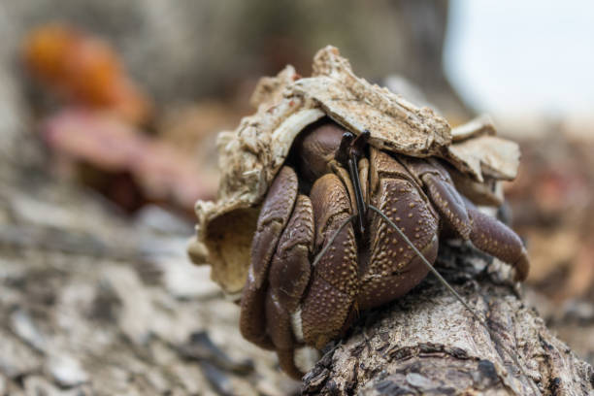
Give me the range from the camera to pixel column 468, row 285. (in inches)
6.9
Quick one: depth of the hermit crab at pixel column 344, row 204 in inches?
6.4
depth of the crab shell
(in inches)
6.7
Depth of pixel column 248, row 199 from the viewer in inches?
7.0
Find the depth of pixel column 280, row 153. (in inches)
6.8
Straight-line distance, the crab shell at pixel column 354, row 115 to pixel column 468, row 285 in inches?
1.7
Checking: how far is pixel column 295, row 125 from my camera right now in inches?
6.8
